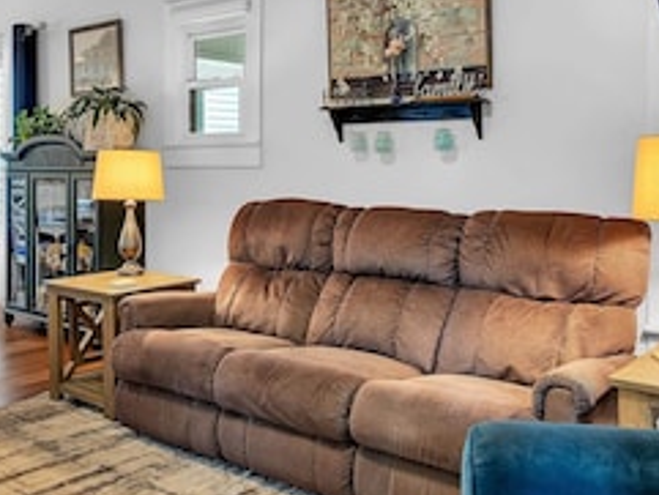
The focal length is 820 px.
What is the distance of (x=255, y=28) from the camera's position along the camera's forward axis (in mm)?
4406

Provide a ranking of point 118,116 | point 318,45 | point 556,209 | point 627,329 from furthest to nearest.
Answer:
point 118,116 → point 318,45 → point 556,209 → point 627,329

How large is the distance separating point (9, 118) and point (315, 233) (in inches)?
139

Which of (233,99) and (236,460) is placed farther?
(233,99)

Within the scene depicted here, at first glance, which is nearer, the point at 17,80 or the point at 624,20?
the point at 624,20

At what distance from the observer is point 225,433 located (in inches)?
126

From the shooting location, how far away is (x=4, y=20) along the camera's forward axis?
603 cm

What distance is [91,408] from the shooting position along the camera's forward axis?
3.87 metres

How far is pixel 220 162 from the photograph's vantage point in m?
4.68

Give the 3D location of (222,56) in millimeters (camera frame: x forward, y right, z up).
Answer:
(4719, -638, 1136)

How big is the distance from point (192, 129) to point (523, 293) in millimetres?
2504

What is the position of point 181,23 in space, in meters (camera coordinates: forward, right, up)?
(4.80, -0.90, 1.36)

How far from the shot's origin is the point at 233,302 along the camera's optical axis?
12.1 feet

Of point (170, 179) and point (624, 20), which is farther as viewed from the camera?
point (170, 179)

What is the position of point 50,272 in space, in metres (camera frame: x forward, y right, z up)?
(5.33, -1.86, -0.15)

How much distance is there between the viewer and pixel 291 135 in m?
4.31

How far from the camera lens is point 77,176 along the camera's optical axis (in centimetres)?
508

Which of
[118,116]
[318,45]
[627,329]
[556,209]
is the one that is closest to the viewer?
[627,329]

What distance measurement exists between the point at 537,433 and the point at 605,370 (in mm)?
944

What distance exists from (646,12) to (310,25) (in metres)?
1.66

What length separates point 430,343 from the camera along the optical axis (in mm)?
3165

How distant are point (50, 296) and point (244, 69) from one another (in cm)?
163

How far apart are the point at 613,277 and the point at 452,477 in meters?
0.89
